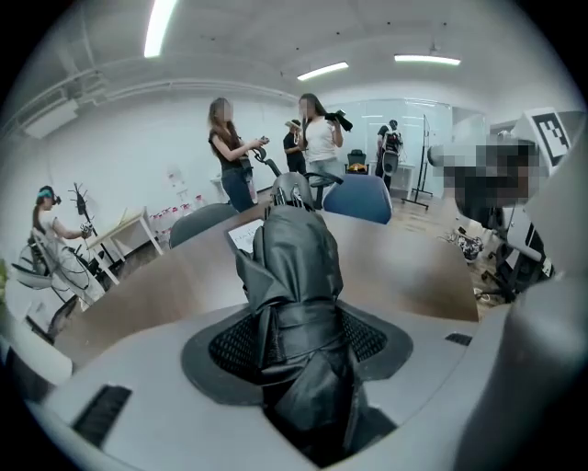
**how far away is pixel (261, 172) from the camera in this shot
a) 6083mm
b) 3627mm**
b

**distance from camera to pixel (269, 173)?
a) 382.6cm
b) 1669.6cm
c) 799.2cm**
a

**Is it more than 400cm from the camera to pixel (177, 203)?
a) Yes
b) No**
b

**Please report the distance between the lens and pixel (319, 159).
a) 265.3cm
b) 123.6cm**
b

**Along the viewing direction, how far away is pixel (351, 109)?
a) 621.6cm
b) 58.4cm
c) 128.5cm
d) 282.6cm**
d

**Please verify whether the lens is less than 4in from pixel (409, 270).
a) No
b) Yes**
a

